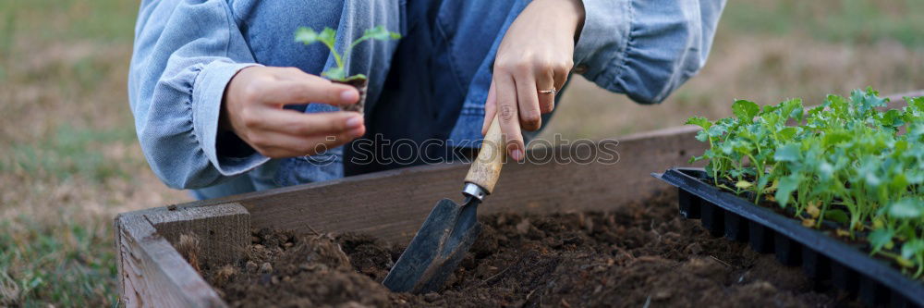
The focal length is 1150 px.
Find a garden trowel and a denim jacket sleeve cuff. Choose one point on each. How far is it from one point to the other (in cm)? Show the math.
Garden trowel: at (448, 227), depth ≈ 108.6 cm
Denim jacket sleeve cuff: at (211, 117), depth ≈ 106.1 cm
Offset across the image ≈ 24.1 cm
Depth offset = 108.6 - 106.1 = 2.5 cm
Straight-line distance = √(offset across the image² + depth offset²) = √(24.1² + 2.5²) = 24.2 cm
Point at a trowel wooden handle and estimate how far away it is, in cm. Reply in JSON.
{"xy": [488, 159], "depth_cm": 110.2}
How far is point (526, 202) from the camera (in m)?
1.331
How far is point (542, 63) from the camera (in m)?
1.117
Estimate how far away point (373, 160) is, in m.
1.525
